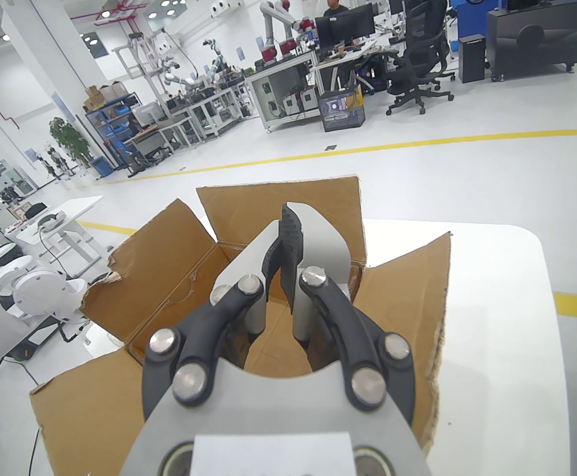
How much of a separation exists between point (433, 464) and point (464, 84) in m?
3.850

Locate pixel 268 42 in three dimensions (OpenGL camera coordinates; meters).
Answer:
(-0.319, 2.927, -3.292)

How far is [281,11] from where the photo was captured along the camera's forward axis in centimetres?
299.9

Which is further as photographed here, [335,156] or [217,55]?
[217,55]

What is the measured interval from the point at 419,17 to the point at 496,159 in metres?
1.645

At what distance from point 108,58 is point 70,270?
5.597 meters

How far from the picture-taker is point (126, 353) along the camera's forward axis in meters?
0.348

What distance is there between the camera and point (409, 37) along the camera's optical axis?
7.066 ft

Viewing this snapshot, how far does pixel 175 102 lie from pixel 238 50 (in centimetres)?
214.1

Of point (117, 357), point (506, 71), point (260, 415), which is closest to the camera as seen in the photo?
point (260, 415)

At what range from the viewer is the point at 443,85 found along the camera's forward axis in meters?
2.895

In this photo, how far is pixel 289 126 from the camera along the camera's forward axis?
3683 mm

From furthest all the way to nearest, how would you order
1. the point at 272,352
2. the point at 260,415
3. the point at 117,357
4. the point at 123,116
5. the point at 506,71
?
the point at 123,116
the point at 506,71
the point at 272,352
the point at 117,357
the point at 260,415

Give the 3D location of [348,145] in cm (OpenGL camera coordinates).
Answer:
(62.4, 98.4, -248.0)

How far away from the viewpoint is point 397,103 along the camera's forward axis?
2.688 metres

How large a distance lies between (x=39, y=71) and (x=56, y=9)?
1.169m

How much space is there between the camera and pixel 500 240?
0.445 m

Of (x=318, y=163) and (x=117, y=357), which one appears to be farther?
(x=318, y=163)

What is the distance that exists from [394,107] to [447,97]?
2.055 feet

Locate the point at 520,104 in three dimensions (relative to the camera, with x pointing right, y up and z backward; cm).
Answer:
(216.5, 122.5, -197.1)

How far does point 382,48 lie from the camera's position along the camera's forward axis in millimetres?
2748

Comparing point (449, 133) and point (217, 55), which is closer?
point (449, 133)

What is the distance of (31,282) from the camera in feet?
1.195
